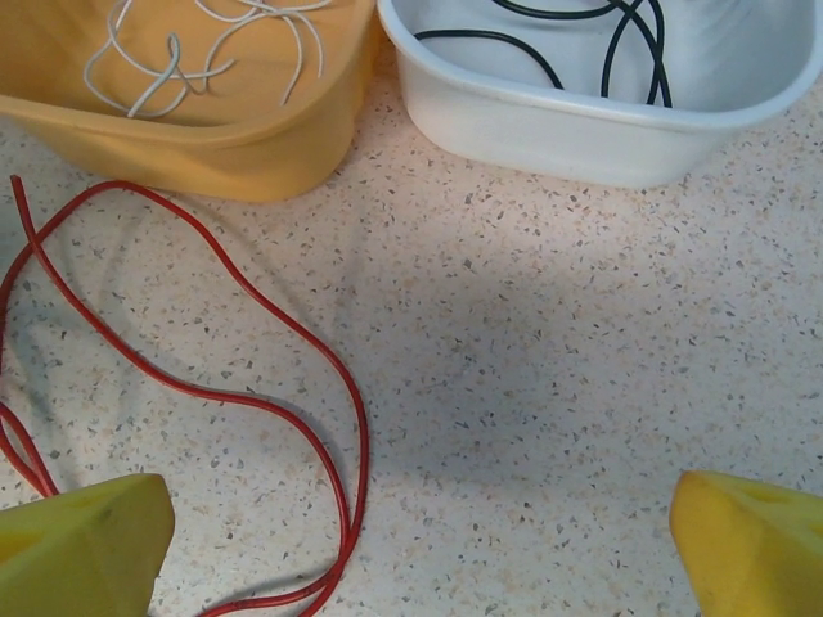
Input: If the orange tray at (193, 156) were slid sideways to the nearer side edge of the photo, which edge would it reach, right or left?
Output: left
Input: For someone looking through this camera's viewfinder, is the orange tray at (193, 156) on their left or right?
Output: left
